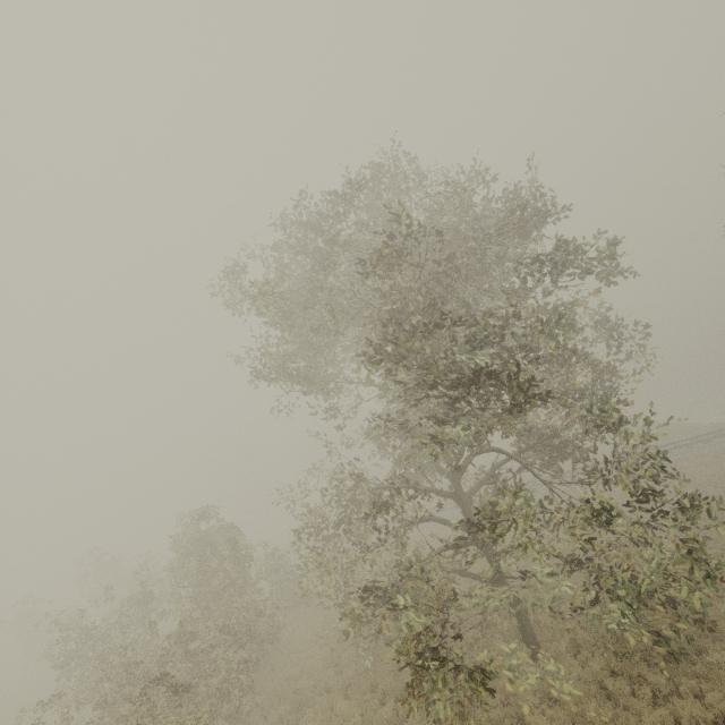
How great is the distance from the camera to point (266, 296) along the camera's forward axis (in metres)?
9.97

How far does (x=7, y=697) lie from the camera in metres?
24.6

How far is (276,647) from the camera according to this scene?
59.2ft

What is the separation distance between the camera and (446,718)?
23.5 feet

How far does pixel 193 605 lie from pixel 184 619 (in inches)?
43.1

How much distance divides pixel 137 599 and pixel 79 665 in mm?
2789

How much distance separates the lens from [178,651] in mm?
12430

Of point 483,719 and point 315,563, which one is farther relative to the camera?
point 315,563

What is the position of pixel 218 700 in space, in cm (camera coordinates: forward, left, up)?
(1216, 485, -1135)

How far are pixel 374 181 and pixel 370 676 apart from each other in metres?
17.8

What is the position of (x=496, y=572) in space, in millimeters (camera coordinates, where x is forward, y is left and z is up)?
(9852, -3648, -5711)

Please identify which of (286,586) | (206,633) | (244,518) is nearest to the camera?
(206,633)

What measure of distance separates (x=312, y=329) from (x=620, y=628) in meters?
10.6

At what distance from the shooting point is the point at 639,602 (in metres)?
8.26

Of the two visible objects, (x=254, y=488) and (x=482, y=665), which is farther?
(x=254, y=488)

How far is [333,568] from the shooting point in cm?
1222

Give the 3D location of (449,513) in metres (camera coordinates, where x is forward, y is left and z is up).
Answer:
(30.16, -7.21, -12.58)

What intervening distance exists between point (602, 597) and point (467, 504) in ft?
14.2

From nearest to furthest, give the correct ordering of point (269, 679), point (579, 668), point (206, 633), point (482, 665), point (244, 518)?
point (482, 665), point (579, 668), point (206, 633), point (269, 679), point (244, 518)

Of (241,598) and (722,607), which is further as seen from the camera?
(241,598)
